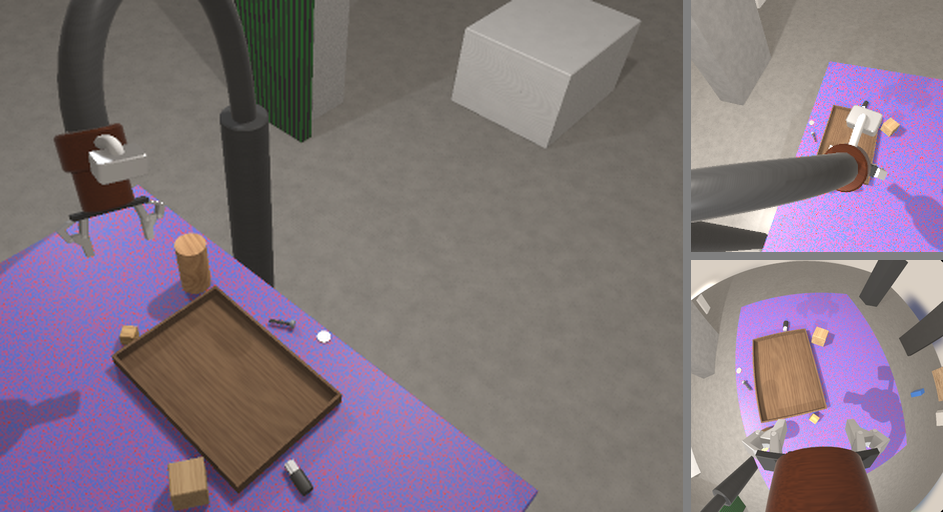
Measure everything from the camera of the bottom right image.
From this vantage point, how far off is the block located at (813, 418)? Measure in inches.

10.4 inches

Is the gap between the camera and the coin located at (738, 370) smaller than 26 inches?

yes

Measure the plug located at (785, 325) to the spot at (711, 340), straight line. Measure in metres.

1.536 metres

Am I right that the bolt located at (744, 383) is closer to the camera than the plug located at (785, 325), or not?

yes

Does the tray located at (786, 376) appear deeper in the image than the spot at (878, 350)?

no

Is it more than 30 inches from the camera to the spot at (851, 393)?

no

